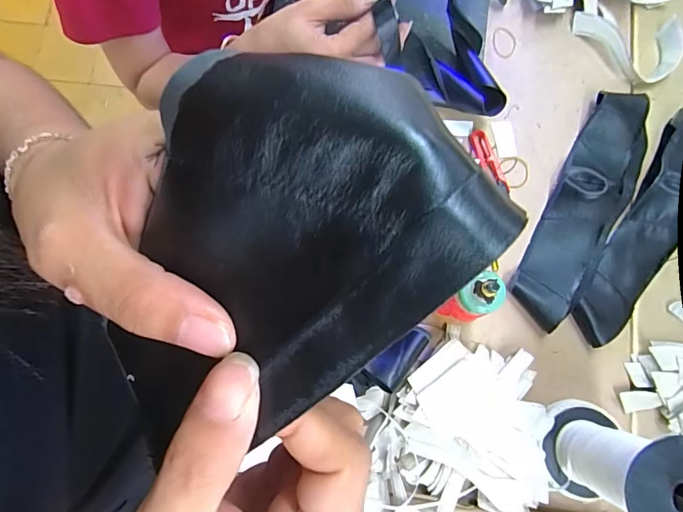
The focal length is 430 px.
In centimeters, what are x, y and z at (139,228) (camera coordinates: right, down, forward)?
(-6.4, -0.9, 13.5)

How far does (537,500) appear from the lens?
0.489 m

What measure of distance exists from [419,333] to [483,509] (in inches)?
8.47

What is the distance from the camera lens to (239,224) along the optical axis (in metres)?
0.119

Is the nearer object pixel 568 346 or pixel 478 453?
pixel 478 453

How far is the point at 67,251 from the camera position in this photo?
120 millimetres

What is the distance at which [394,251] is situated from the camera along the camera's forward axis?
10.4 cm

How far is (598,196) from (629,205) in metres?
0.046

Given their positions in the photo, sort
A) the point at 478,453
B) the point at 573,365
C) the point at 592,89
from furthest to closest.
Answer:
the point at 592,89
the point at 573,365
the point at 478,453

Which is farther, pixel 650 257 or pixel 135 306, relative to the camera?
pixel 650 257

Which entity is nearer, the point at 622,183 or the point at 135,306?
the point at 135,306

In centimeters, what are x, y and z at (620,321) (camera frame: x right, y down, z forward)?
(35.4, 8.3, 54.2)

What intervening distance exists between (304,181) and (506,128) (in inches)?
22.66

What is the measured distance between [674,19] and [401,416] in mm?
671

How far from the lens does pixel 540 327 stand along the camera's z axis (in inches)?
21.55

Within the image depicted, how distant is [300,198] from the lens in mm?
111

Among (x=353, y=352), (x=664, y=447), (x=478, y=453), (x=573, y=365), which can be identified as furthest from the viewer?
(x=573, y=365)

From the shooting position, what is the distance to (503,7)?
2.077 ft

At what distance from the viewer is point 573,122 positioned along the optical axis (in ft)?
1.981

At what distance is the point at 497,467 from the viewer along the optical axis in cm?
48.3

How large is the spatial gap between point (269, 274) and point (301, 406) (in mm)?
38

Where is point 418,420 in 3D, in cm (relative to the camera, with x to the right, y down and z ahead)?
(8.5, 18.3, 47.4)

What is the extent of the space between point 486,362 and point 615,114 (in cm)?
37.8
